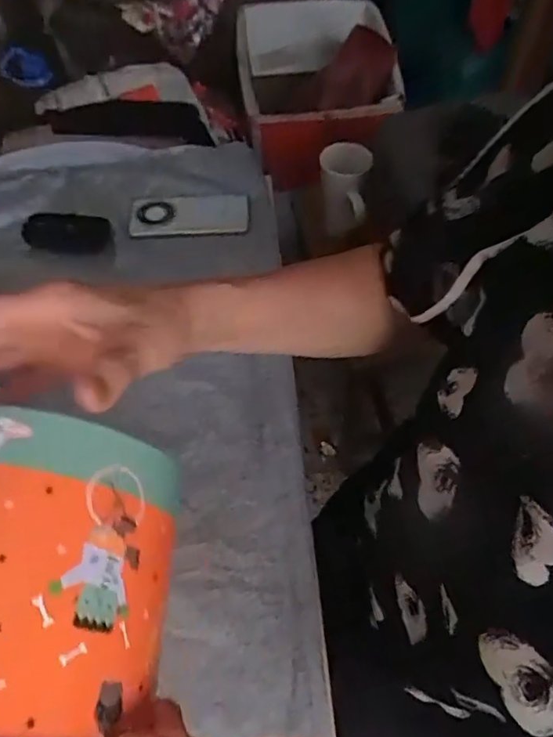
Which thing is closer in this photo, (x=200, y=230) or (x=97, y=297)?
(x=97, y=297)

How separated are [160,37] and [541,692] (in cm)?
157.0

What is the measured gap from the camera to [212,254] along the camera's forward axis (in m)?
0.801

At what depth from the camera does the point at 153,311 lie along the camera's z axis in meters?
0.333

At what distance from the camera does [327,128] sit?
53.76 inches

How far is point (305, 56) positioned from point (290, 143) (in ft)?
2.004

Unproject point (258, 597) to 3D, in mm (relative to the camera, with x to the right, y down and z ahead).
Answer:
(-16, 205, 503)

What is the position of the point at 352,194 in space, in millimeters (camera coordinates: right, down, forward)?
(127, -290, 948)

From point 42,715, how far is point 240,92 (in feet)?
5.543

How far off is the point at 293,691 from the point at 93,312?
0.345 meters

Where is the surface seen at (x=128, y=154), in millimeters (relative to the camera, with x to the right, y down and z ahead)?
(-237, -344, 924)

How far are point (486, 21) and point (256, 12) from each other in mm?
741

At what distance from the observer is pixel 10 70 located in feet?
4.333

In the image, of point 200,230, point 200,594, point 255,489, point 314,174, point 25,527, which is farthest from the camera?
point 314,174

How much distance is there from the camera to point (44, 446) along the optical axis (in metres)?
0.271

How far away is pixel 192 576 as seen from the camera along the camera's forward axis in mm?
515

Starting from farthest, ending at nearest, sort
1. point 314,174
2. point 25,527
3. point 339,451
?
point 314,174 → point 339,451 → point 25,527

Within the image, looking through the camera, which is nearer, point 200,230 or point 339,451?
point 200,230

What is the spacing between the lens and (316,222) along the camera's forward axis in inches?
57.32

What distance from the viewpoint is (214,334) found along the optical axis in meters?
0.386

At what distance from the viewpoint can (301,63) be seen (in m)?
1.795

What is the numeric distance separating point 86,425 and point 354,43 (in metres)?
1.697

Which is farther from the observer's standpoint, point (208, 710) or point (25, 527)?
point (208, 710)
